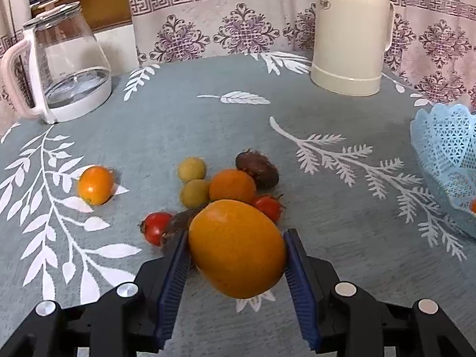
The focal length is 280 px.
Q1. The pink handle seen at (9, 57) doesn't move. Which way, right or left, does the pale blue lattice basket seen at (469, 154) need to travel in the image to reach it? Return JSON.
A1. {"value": "left"}

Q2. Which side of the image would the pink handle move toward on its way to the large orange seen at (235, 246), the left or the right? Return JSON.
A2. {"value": "right"}

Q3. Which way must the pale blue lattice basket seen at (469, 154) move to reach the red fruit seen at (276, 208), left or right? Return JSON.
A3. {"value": "left"}

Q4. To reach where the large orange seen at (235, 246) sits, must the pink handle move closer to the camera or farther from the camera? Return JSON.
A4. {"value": "closer"}

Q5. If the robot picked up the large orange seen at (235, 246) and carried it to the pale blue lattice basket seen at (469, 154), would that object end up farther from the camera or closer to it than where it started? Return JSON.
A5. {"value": "farther"}

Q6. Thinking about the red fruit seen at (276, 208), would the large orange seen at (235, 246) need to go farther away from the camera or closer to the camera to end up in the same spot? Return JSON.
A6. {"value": "farther"}

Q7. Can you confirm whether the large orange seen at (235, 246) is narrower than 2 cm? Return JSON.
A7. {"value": false}

